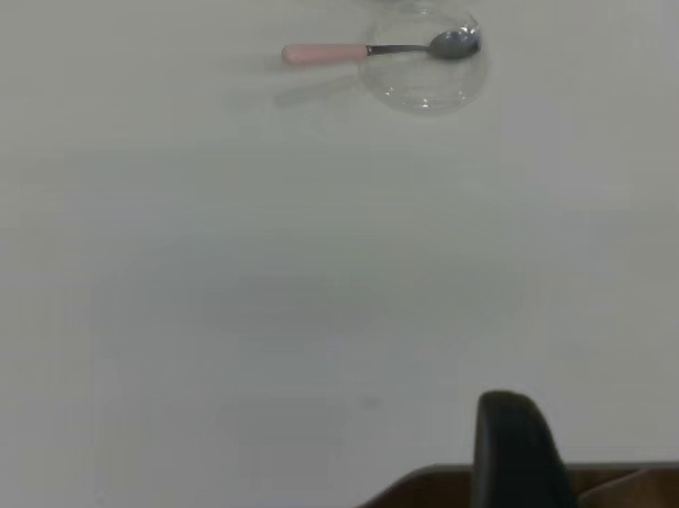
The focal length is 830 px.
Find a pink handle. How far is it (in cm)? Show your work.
Location: (297, 55)
Edges: (283, 54), (366, 54)
Size in the image = 366 - 283 = 83 px
Actual size ≈ 5.7 cm
Distance = focal length × actual size / size in the image = 830 × 5.7 / 83 = 57.0 cm
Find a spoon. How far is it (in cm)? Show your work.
Location: (458, 44)
Edges: (284, 62), (479, 41)
Size in the image = √((479 - 284)² + (62 - 41)²) = 196 px
Actual size ≈ 13.6 cm
Distance = focal length × actual size / size in the image = 830 × 13.6 / 196 = 57.6 cm
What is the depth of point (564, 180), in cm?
54.4
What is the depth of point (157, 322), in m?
0.493
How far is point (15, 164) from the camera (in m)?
0.532
